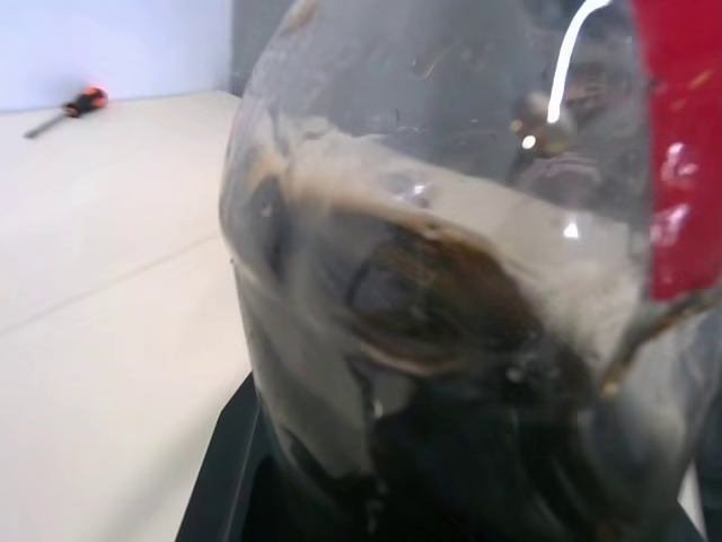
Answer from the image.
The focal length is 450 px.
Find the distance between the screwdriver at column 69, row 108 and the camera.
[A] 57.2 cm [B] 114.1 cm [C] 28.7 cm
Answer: [A]
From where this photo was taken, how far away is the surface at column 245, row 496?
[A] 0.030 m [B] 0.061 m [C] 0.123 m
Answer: [B]
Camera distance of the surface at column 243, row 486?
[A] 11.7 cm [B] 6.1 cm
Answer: [B]
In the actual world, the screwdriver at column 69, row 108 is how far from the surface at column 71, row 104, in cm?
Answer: 0.7 cm
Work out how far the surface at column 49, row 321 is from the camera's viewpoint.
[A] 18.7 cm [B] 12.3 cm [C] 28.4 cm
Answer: [C]
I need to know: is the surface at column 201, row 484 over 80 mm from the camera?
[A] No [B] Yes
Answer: [A]
